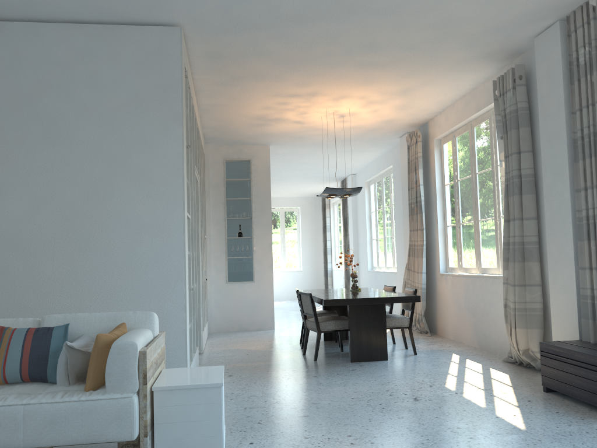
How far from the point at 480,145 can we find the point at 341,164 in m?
4.88

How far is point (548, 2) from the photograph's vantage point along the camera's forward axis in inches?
169

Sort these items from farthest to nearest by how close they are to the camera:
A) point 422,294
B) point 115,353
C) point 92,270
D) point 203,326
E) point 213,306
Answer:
point 213,306 → point 422,294 → point 203,326 → point 92,270 → point 115,353

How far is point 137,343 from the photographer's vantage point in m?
2.69

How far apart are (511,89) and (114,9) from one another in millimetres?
3841

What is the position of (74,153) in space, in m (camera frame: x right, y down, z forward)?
(-1.85, -0.64, 4.29)

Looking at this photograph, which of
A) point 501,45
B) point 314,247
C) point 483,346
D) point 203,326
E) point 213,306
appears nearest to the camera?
point 501,45

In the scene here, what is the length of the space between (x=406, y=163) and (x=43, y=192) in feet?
19.3

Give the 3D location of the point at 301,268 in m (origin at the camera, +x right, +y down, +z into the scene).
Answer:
(0.10, 1.19, 16.41)

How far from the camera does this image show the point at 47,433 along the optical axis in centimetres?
254

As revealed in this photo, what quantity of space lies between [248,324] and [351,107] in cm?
409

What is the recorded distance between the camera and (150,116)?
4.39 m

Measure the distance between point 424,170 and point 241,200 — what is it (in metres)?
3.15

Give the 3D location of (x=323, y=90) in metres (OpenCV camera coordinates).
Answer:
(0.31, -1.71, 6.31)

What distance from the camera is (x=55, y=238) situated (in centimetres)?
422

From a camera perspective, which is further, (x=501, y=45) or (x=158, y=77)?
(x=501, y=45)

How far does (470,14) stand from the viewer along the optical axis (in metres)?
4.47

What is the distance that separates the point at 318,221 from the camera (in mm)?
16485

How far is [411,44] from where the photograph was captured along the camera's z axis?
16.6 feet

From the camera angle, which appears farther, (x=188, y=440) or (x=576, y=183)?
(x=576, y=183)

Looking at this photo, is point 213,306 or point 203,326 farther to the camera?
point 213,306

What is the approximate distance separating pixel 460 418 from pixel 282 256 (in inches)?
508

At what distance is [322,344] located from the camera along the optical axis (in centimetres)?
717
